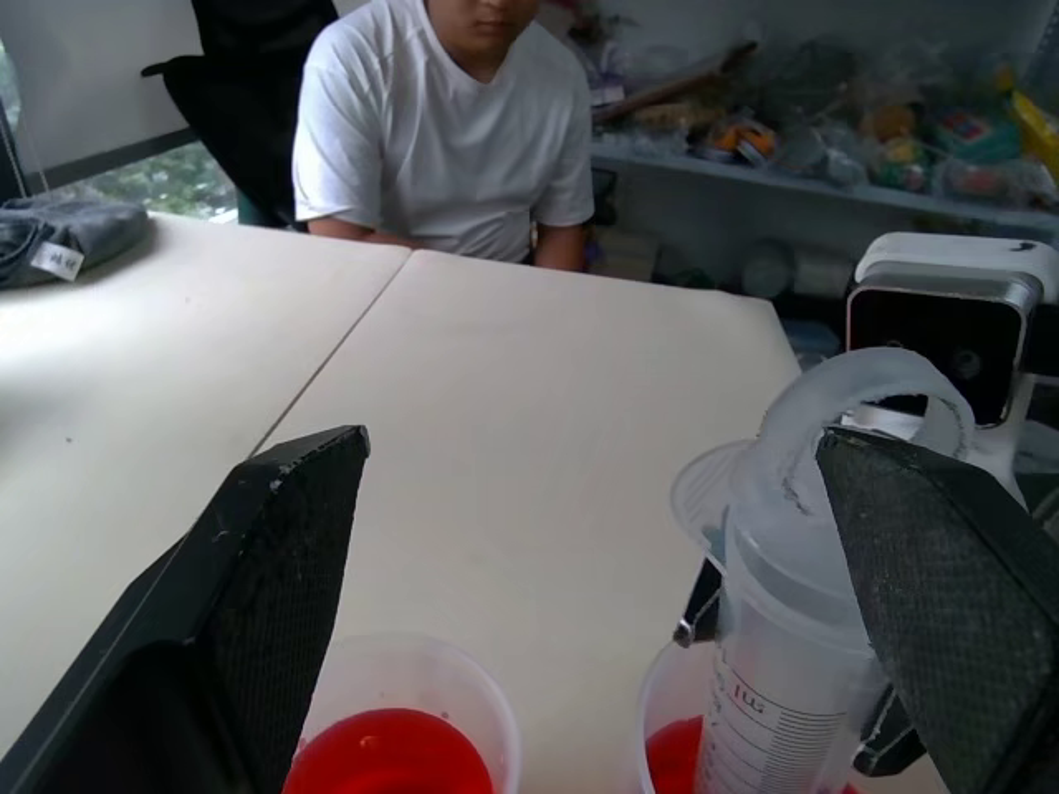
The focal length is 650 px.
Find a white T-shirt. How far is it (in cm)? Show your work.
Position in the image: (449, 134)
Edge pixels: (300, 102), (588, 153)
Apparent size = sqrt((588 - 300)**2 + (153 - 102)**2) = 292 px
True size ~ 45.1 cm
Depth = focal length * true size / apparent size = 650 * 45.1 / 292 = 100.4 cm
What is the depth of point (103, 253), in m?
0.60
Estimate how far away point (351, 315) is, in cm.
56.6
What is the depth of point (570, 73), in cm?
100.0
